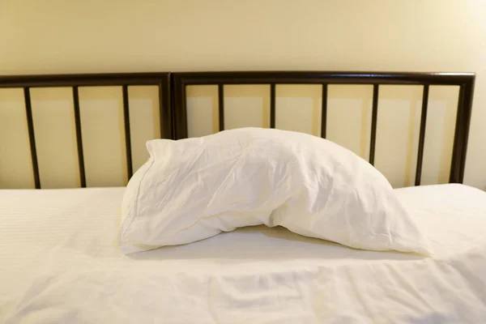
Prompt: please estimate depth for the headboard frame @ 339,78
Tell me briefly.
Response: Estimated at 55.0 in.

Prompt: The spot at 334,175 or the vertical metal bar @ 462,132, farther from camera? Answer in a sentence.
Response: The vertical metal bar @ 462,132 is more distant.

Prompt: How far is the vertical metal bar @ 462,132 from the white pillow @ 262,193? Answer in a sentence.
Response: It's about 31.7 in.

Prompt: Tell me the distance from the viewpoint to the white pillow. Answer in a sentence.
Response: That's 40.2 in.

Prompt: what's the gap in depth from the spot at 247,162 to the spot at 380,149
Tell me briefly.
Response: About 20.5 in further away.

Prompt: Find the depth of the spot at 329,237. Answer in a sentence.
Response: It's 39.8 in away.

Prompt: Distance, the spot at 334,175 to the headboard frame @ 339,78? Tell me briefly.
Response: Best guess: 18.4 in.

